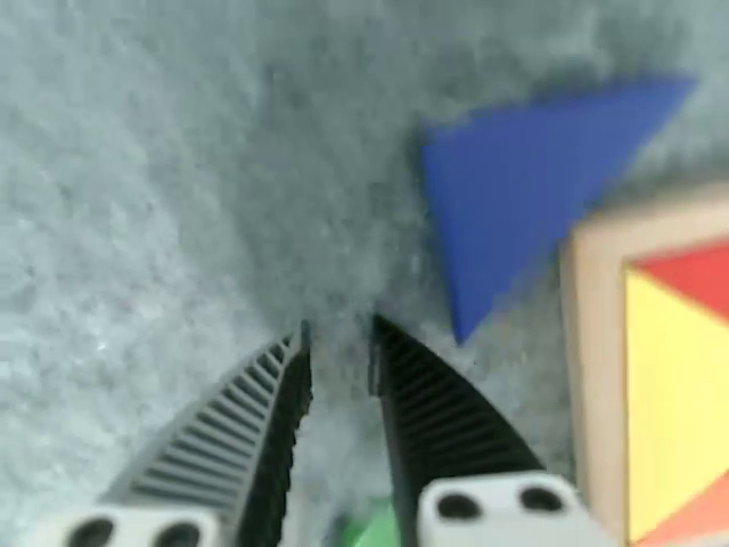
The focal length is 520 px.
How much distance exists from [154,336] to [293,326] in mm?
32

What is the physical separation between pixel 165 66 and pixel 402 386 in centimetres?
7.4

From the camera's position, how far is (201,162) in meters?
0.10

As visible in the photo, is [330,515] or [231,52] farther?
[330,515]

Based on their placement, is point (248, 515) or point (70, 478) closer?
point (248, 515)

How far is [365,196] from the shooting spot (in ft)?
0.35

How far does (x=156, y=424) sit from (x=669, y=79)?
13.9 centimetres

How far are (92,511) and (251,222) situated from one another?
0.192 feet

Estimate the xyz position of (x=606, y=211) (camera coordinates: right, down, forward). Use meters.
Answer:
(0.053, -0.012, 0.109)

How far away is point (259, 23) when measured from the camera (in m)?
0.09

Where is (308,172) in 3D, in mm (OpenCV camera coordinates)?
(-9, -19, 104)

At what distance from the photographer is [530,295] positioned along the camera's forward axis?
12.0cm

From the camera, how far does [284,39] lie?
0.09 meters

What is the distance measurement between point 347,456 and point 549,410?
0.181ft

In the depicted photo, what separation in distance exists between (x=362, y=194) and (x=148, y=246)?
47mm

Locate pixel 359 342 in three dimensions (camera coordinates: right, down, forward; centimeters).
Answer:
(0.2, 1.8, 12.5)

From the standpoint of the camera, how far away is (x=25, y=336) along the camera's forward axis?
0.396ft

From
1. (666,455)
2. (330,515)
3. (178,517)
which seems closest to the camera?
(178,517)

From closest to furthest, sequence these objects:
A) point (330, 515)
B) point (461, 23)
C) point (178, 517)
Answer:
point (178, 517) → point (461, 23) → point (330, 515)

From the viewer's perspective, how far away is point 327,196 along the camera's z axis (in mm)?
106

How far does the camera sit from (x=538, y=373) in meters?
0.13

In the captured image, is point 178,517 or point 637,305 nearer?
point 178,517

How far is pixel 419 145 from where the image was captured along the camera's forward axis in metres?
0.10
